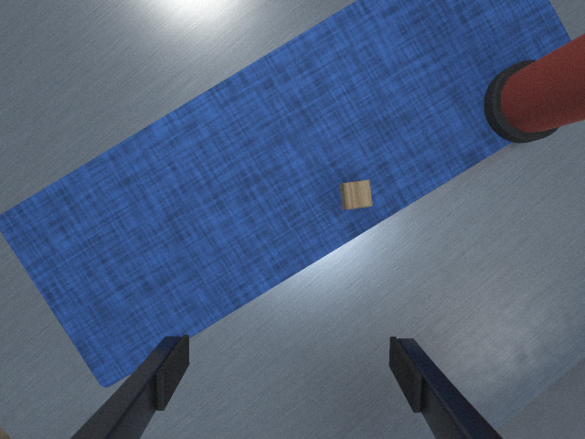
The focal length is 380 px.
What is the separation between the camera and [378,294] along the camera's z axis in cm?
44.9

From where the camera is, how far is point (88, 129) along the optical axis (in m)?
0.432

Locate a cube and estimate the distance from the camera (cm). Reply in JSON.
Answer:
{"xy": [356, 195], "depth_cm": 41.4}

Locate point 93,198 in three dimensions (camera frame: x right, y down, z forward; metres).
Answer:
(-0.227, -0.023, 0.435)

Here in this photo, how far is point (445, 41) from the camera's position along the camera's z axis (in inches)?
17.36

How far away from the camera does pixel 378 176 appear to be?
44.4 cm

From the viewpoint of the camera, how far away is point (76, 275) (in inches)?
17.21

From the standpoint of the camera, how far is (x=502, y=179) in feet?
1.473

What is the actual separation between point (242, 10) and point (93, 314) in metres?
0.387

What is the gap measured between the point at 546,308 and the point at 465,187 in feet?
0.575

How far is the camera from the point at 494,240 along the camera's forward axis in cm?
45.1

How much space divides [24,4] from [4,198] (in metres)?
0.218

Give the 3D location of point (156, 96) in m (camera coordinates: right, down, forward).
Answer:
(-0.154, -0.140, 0.433)

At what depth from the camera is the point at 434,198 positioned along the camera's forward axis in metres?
0.447

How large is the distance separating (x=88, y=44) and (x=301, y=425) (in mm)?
502
